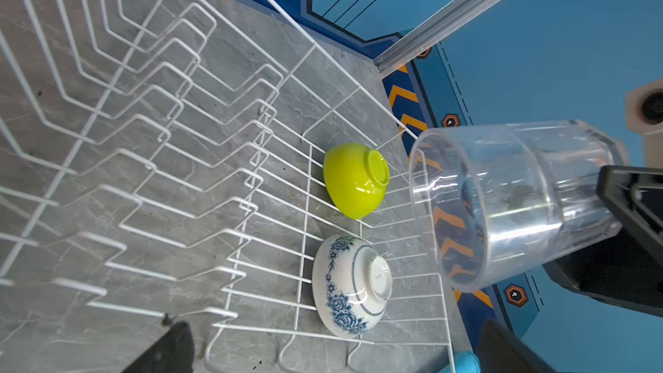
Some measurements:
Planning a pinch grasp on the patterned bowl at (350, 272): how wide is it? [millimeters] No need to be exact.

96 mm.

Looking at the picture, what's the actual width of the lime-green bowl at (356, 172)? [millimeters] No need to be exact.

96 mm.

How far away from the viewer does the lime-green bowl at (356, 172) sit? [millimeters] No need to be exact.

404 mm.

